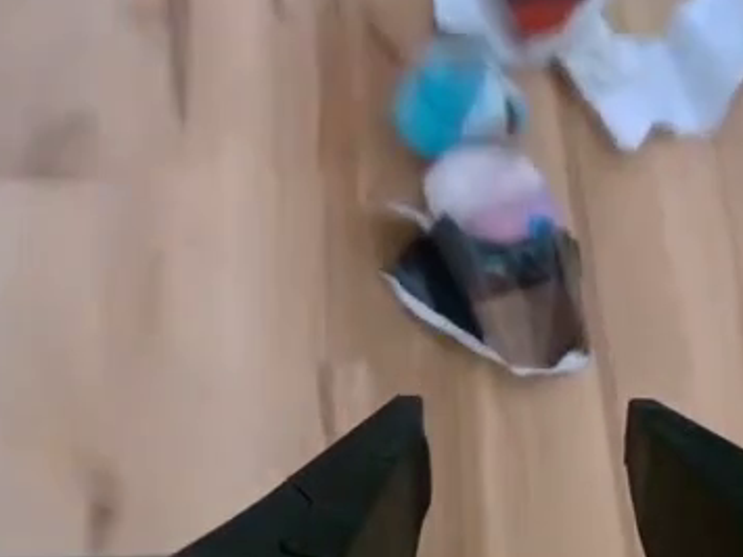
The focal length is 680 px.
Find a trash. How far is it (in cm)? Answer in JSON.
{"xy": [482, 277], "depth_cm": 23.4}
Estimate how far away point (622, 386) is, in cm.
26.5
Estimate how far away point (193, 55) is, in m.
0.262
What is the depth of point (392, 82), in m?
0.282
